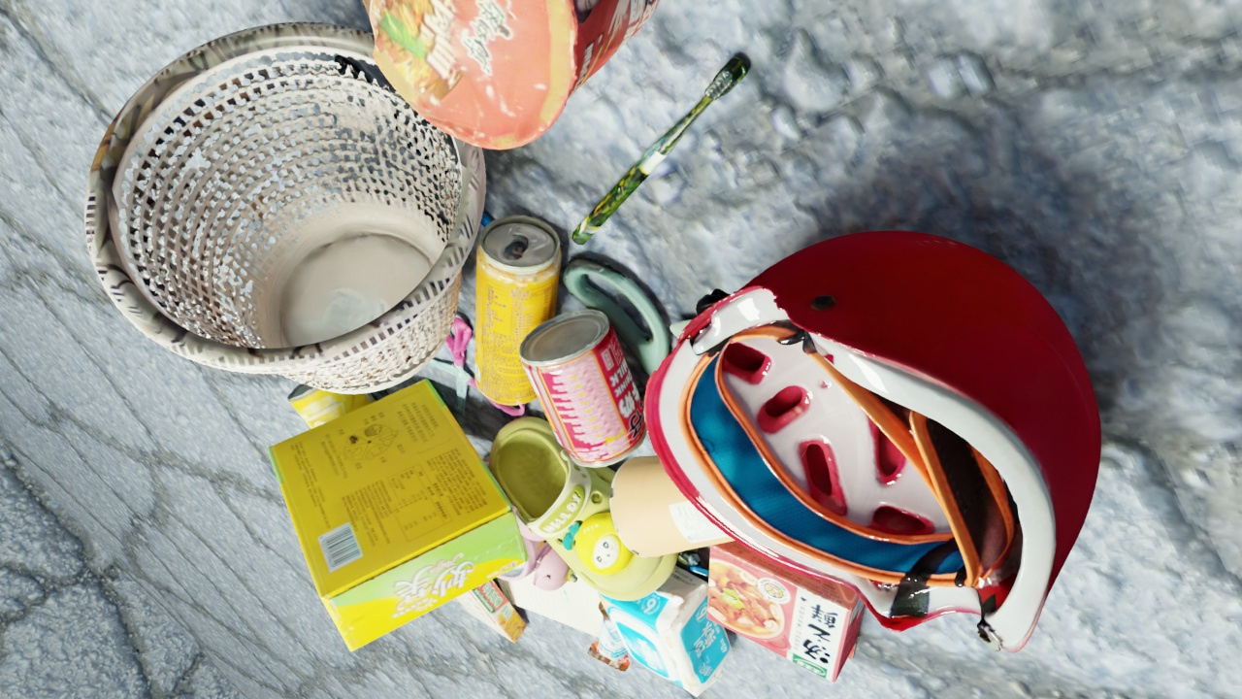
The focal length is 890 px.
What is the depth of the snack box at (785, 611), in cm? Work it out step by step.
Opposite edges: (709, 569), (856, 643)
Real size parallel to the image plane ≈ 12.8 cm
Size in pixels = √((856 − 709)² + (643 − 569)²) = 165 px
Distance from the camera = focal length × real size / size in pixels = 890 × 12.8 / 165 = 69.0 cm
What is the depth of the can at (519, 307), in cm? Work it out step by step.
Opposite edges: (518, 215), (514, 406)
Real size parallel to the image plane ≈ 14.0 cm
Size in pixels = √((518 − 514)² + (406 − 215)²) = 191 px
Distance from the camera = focal length × real size / size in pixels = 890 × 14.0 / 191 = 65.2 cm
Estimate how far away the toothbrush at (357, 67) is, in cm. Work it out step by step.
Opposite edges: (346, 57), (492, 221)
Real size parallel to the image plane ≈ 15.7 cm
Size in pixels = √((492 − 346)² + (221 − 57)²) = 220 px
Distance from the camera = focal length × real size / size in pixels = 890 × 15.7 / 220 = 63.5 cm
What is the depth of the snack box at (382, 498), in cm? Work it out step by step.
Opposite edges: (344, 414), (440, 606)
Real size parallel to the image plane ≈ 18.3 cm
Size in pixels = √((440 − 344)² + (606 − 414)²) = 215 px
Distance from the camera = focal length × real size / size in pixels = 890 × 18.3 / 215 = 75.8 cm
